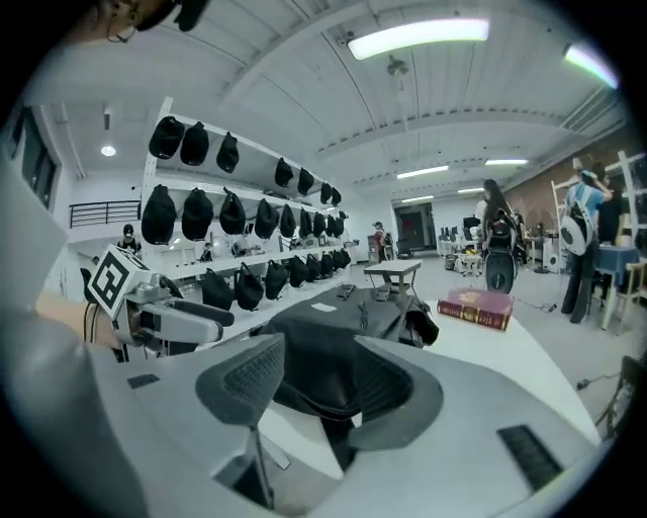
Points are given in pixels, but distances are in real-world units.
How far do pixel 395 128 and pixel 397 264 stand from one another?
2182 millimetres

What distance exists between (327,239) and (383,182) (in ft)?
10.567

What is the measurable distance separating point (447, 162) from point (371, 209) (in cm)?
267.5

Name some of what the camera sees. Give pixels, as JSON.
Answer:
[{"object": "backpack", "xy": [338, 324]}]

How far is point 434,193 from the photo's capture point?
13.966 feet

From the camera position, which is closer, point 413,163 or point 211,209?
point 211,209

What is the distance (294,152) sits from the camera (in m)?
2.504

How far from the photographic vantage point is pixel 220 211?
70.8 centimetres

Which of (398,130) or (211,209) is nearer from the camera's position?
(211,209)

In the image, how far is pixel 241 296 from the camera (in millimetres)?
785

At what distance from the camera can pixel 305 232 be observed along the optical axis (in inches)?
52.84

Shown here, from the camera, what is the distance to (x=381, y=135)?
1.983 metres

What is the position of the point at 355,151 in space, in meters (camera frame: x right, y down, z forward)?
(0.690, -2.211, 2.659)

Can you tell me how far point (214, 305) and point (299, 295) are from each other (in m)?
0.747

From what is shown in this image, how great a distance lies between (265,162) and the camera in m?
1.161

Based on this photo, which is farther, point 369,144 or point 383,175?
point 383,175

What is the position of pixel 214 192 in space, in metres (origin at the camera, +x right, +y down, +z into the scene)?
(-0.579, -0.369, 0.691)

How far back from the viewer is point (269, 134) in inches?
74.73
